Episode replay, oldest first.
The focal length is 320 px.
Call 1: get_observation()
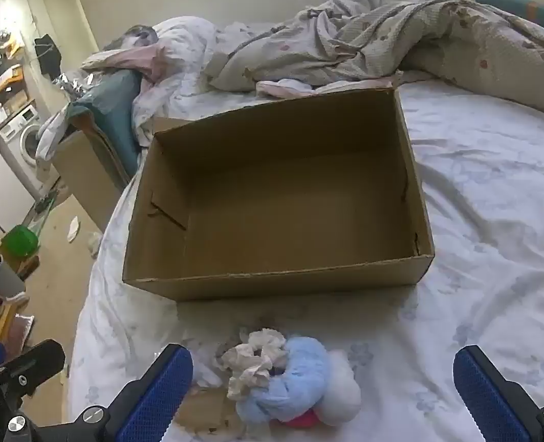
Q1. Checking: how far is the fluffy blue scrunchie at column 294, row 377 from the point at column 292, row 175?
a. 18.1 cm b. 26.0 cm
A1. b

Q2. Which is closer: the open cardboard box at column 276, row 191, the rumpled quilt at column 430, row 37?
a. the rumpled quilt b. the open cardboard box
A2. b

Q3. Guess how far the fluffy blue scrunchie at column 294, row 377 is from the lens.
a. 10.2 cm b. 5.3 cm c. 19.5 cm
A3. c

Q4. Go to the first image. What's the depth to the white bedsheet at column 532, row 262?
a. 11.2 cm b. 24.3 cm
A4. b

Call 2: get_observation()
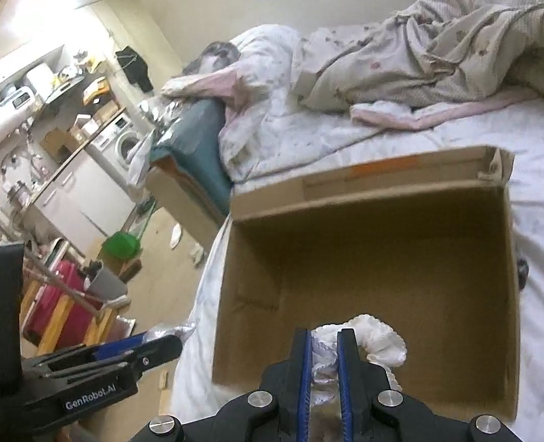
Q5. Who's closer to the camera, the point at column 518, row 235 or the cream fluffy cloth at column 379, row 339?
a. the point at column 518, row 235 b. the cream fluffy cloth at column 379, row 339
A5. b

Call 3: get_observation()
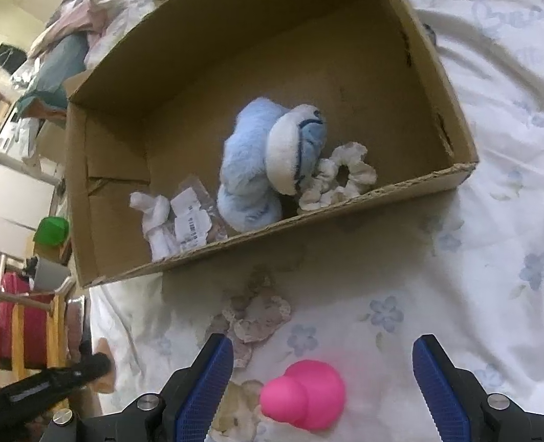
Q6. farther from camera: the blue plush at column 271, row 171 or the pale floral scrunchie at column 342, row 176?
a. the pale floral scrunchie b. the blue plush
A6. a

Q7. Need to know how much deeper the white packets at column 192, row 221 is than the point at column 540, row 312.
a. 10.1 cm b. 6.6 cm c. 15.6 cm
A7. c

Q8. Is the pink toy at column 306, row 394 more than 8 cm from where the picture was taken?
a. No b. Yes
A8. b

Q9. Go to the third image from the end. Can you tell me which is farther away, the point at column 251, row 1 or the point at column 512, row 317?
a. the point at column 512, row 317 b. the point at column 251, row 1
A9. b

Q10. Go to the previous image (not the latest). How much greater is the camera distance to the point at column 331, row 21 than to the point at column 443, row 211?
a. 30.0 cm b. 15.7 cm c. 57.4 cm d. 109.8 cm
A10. d

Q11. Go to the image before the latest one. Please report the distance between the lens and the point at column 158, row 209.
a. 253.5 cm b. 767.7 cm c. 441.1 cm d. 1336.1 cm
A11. a

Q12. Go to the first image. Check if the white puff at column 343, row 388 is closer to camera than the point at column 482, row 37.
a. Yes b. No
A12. a

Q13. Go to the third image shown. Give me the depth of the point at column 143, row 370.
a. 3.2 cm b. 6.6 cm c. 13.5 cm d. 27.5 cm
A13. d

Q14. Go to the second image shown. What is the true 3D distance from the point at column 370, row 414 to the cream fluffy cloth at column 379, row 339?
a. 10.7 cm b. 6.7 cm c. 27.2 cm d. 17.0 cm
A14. b

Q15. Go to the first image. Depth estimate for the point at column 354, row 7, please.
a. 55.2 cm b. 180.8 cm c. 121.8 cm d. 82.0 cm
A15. d

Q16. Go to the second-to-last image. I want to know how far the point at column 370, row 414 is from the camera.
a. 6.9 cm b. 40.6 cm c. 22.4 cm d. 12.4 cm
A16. a

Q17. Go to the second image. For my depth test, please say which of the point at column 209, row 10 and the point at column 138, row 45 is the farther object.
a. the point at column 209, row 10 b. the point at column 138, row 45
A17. b

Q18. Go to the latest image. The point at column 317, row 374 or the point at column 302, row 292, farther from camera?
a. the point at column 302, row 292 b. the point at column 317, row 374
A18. a

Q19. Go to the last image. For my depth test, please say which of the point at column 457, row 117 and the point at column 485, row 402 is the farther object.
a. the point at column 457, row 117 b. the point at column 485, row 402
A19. a

